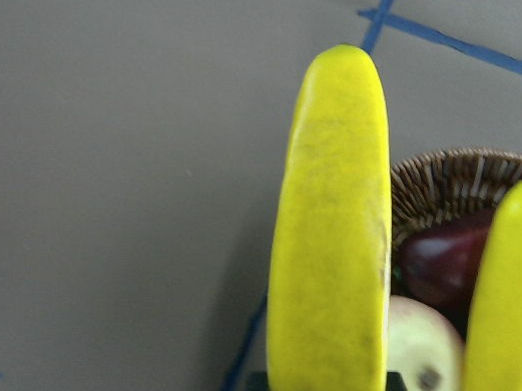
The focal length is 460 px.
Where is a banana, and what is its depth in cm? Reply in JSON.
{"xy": [330, 275], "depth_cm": 11.6}
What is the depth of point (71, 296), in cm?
39.1
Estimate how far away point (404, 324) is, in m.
0.270
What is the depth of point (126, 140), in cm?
39.2
